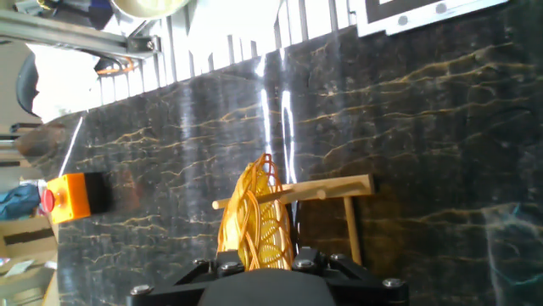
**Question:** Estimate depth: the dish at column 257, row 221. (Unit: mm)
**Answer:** 293 millimeters

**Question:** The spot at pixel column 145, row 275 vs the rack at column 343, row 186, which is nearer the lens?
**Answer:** the rack at column 343, row 186

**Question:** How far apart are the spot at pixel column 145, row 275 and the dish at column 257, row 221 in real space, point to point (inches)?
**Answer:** 17.4 inches

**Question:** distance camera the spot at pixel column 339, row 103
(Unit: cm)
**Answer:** 44.2 centimeters

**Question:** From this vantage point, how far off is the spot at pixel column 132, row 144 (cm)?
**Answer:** 66.1 centimeters

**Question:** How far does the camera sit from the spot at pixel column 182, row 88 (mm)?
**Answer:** 589 millimeters

